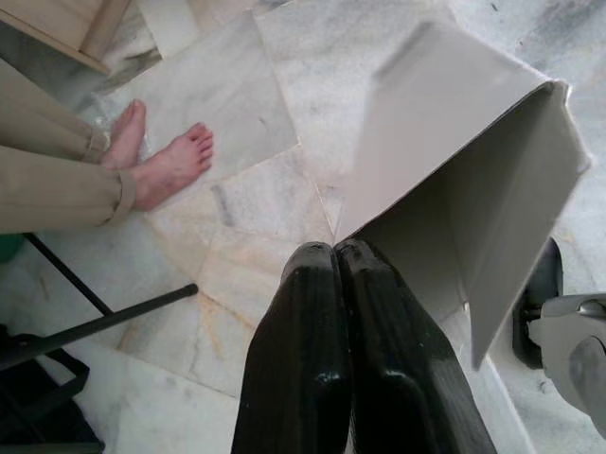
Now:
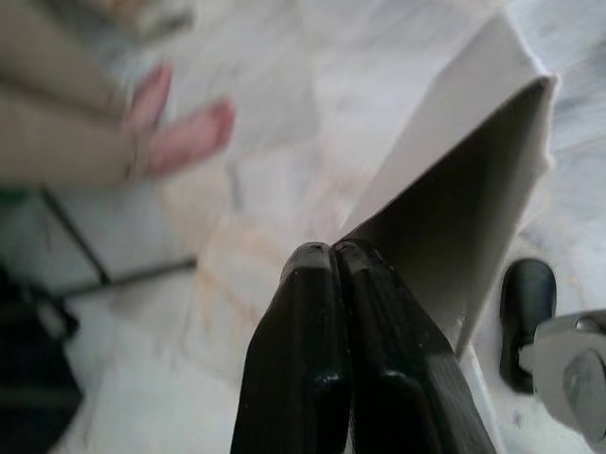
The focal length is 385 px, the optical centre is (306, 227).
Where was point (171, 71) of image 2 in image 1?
[145, 102]
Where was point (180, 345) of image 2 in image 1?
[192, 373]
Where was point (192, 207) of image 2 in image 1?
[184, 233]
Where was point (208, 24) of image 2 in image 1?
[174, 53]
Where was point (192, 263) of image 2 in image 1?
[192, 288]
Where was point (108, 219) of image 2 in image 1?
[102, 259]
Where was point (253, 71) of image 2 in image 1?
[224, 91]
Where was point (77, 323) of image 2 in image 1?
[85, 367]
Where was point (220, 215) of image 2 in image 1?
[212, 236]
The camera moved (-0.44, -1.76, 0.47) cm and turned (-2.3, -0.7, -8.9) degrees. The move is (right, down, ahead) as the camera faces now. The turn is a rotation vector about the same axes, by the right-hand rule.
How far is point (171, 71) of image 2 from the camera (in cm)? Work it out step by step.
Same point in image 1: (145, 102)
Lens distortion: small
Without the rotation = (145, 102) rotated by (2.3, 0.7, 8.9) degrees = (171, 62)
Shift in y = 62 − 71 = -9 px, too small to triangulate
Depth ≈ 87.7 cm
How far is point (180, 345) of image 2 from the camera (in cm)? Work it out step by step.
Same point in image 1: (192, 373)
Lens distortion: small
Without the rotation = (192, 373) rotated by (2.3, 0.7, 8.9) degrees = (179, 337)
Shift in y = 337 − 345 = -8 px, too small to triangulate
Depth ≈ 80.6 cm
